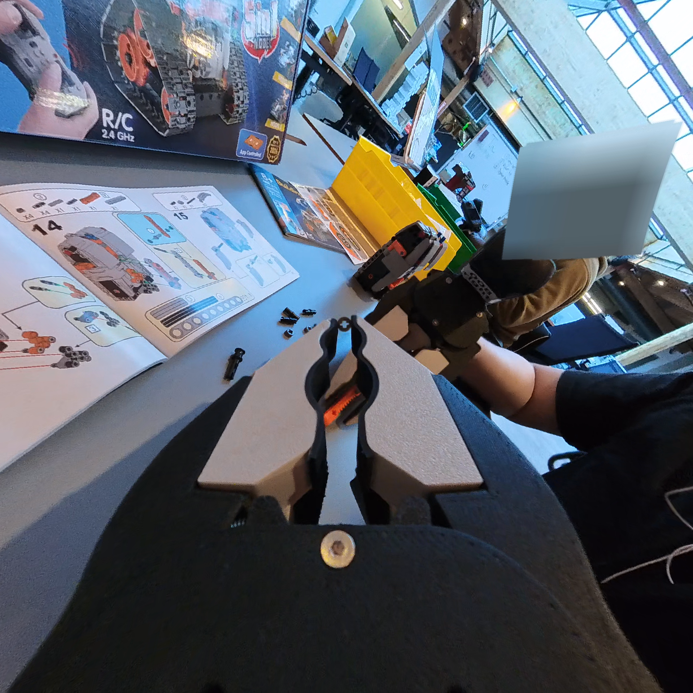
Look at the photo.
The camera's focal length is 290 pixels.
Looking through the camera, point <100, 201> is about 193mm away.
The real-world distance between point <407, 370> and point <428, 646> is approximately 67mm.
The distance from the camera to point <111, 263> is 173mm.
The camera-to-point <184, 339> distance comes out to 178mm.
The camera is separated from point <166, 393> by 162mm.
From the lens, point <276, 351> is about 238mm away.
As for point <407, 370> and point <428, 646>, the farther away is point <407, 370>.
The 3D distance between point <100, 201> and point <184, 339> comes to 113mm.
